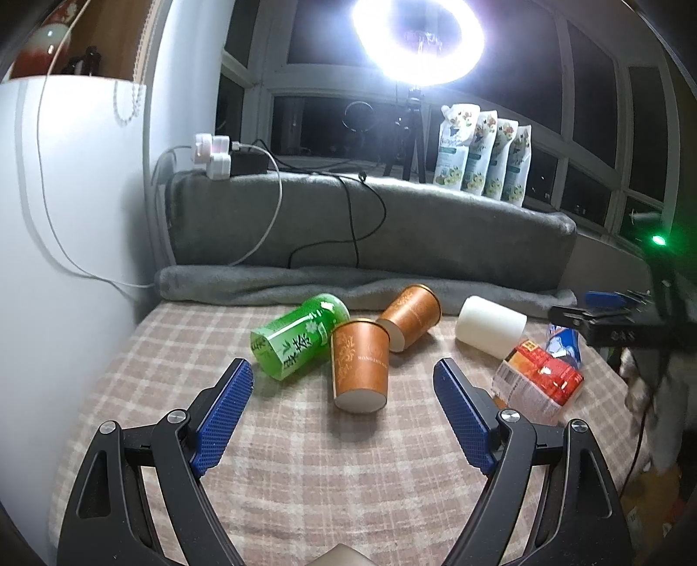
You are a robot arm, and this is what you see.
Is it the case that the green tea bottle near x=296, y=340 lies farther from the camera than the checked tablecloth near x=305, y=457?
yes
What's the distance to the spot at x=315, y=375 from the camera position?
In this image, the depth of the spot at x=315, y=375 is roughly 306 mm.
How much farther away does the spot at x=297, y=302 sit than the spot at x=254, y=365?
Subtracting the depth of the spot at x=254, y=365 from that of the spot at x=297, y=302 gives 120 mm.
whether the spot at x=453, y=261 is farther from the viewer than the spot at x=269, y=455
yes
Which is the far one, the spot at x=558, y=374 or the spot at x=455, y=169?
Comparing the spot at x=558, y=374 with the spot at x=455, y=169, the object at greater depth is the spot at x=455, y=169.
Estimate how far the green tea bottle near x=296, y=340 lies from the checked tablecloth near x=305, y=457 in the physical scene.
The checked tablecloth near x=305, y=457 and the green tea bottle near x=296, y=340 sit about 125 mm from each other.
